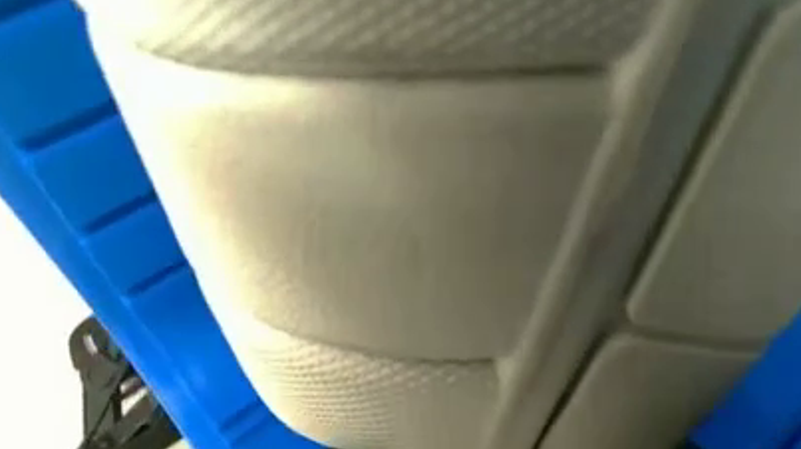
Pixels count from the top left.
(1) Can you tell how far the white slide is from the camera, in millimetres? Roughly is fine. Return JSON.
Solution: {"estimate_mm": 52}
